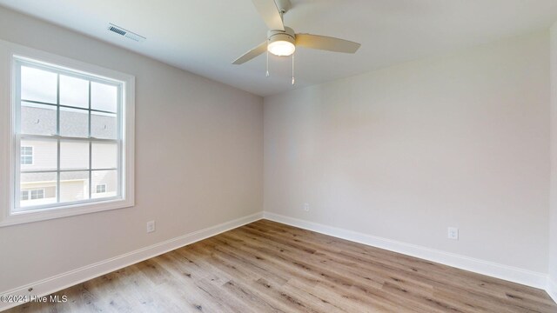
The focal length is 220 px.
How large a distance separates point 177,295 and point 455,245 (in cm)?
298

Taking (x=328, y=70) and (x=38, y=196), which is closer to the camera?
(x=38, y=196)

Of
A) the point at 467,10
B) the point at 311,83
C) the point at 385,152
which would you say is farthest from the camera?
the point at 311,83

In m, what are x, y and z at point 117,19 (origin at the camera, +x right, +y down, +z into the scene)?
(-1.42, -1.21, 1.93)

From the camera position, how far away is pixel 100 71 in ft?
7.53

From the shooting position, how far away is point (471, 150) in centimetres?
240

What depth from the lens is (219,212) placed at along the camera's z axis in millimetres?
3555

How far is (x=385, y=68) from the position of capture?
2.94 meters

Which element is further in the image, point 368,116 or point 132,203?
point 368,116

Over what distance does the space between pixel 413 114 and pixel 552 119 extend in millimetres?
1118

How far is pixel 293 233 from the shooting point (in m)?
3.52

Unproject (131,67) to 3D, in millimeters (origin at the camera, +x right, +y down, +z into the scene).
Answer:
(-1707, -1038, 2541)

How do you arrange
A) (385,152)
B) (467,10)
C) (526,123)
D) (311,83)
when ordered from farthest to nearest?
(311,83)
(385,152)
(526,123)
(467,10)

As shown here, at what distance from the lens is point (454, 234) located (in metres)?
2.49

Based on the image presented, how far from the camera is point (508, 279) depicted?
7.22 feet

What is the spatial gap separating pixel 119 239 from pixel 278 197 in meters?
2.46

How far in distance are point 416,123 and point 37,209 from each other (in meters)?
4.06

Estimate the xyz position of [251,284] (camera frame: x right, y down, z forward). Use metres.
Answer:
(-0.26, 1.26, 2.15)

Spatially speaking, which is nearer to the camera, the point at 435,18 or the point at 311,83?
the point at 435,18

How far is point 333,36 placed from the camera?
2.17 meters

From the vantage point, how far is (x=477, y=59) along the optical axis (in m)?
2.36

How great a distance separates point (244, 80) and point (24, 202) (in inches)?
109

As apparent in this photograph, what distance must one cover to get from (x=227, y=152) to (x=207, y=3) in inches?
90.6
